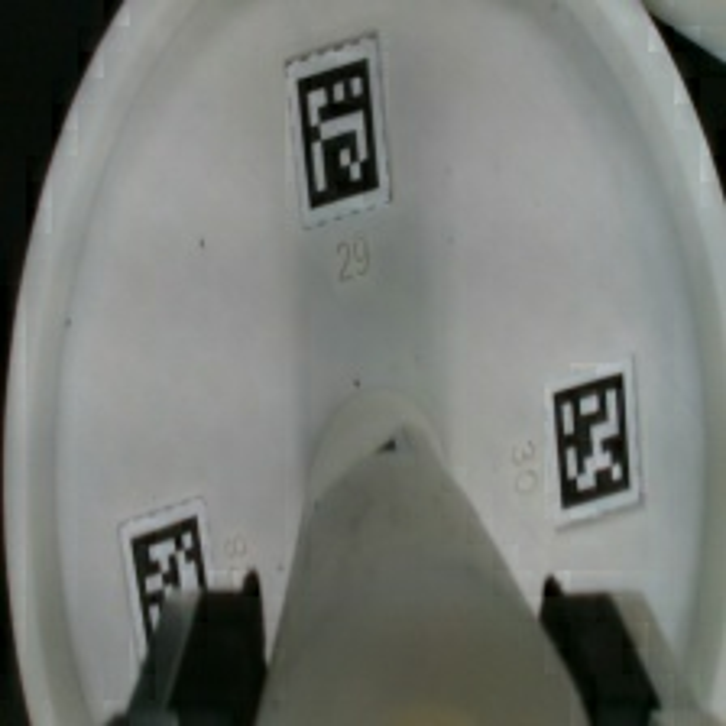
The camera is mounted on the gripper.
(1) distance from camera to the spot at pixel 85,516?
Solution: 149 mm
(2) what is distance of the spot at pixel 474,95 to the camera
Solution: 139 mm
(3) Estimate depth: the spot at pixel 303,422.
Solution: 147 mm
